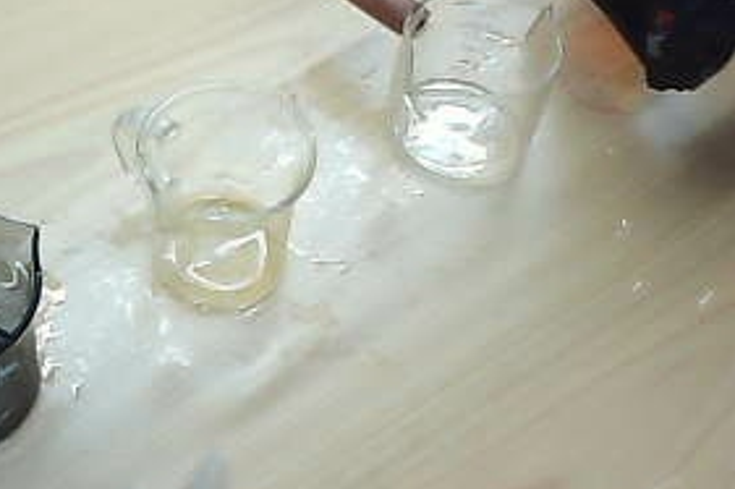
Operator: Find the true width of the cup at x=221, y=158. [centimetres] Round it. Don't use digits.
Robot: seven centimetres
